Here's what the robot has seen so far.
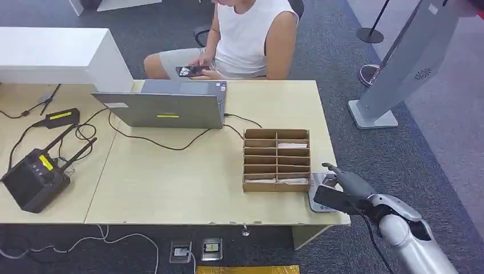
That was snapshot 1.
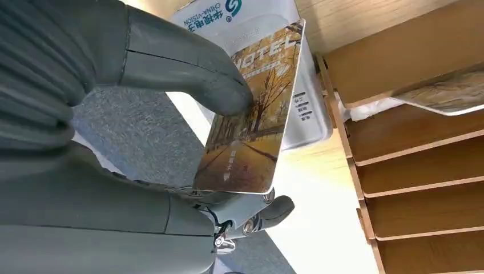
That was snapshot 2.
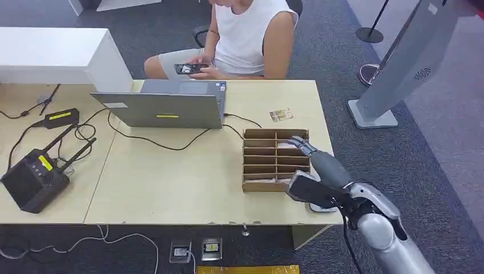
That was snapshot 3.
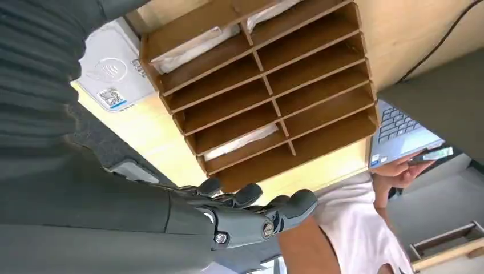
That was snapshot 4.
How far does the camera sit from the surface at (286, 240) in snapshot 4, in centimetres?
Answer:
67.7 centimetres
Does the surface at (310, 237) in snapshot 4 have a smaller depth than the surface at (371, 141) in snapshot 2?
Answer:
no
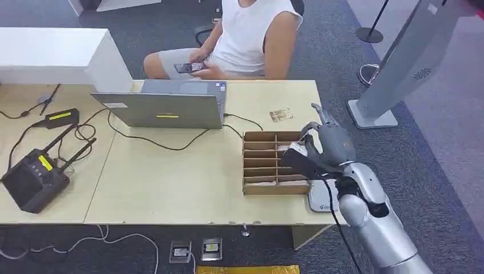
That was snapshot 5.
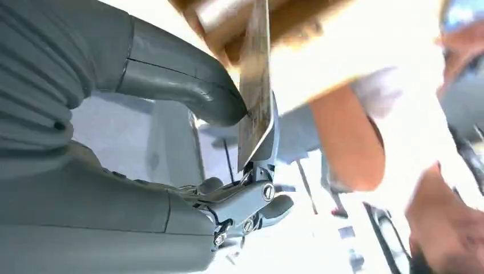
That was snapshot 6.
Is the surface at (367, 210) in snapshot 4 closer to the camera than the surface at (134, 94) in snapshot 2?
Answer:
yes
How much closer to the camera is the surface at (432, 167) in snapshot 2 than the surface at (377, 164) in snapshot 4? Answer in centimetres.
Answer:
46.5 centimetres
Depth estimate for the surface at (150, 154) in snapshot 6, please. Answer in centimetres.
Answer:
136.2 centimetres
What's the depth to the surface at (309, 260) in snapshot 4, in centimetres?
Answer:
62.4 centimetres
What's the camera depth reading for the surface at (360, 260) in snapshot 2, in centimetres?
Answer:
35.4 centimetres
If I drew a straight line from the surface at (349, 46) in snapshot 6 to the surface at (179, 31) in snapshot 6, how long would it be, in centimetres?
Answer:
29.7 centimetres
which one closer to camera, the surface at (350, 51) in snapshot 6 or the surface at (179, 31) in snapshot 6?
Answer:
the surface at (179, 31) in snapshot 6
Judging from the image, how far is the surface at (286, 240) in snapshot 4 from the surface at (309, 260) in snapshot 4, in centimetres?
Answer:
7.8 centimetres
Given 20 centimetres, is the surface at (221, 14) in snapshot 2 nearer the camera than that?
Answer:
yes
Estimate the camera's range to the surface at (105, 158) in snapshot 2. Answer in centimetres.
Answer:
141.2 centimetres
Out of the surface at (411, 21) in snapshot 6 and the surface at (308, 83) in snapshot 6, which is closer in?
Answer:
the surface at (411, 21) in snapshot 6
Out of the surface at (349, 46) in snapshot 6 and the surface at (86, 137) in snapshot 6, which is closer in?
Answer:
the surface at (349, 46) in snapshot 6
